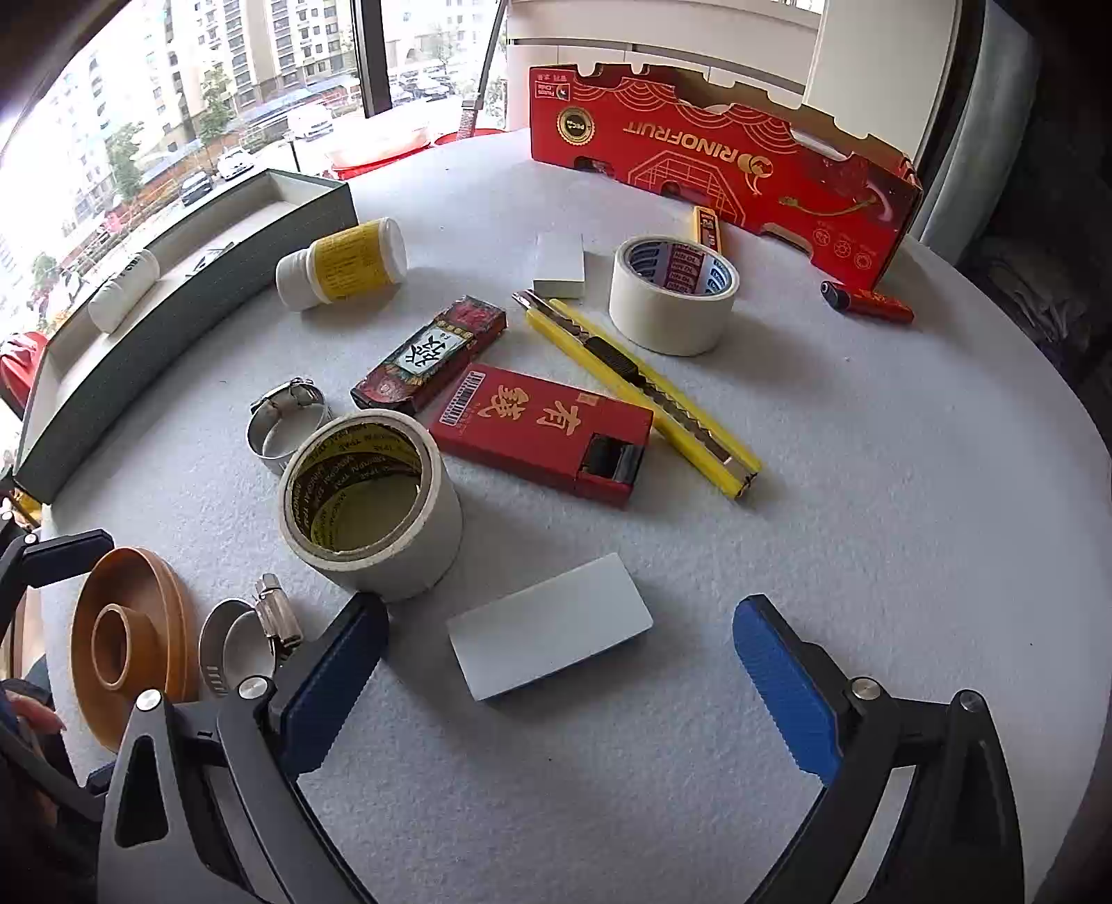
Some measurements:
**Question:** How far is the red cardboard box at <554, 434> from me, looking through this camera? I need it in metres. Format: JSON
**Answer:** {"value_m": 0.131}

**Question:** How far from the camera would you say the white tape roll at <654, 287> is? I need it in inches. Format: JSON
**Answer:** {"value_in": 5.7}

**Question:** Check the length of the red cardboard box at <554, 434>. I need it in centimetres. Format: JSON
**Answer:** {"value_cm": 6.6}

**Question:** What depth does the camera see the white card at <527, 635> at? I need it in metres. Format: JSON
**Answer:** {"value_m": 0.104}

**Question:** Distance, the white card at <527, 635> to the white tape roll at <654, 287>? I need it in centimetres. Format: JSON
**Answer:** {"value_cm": 12.5}

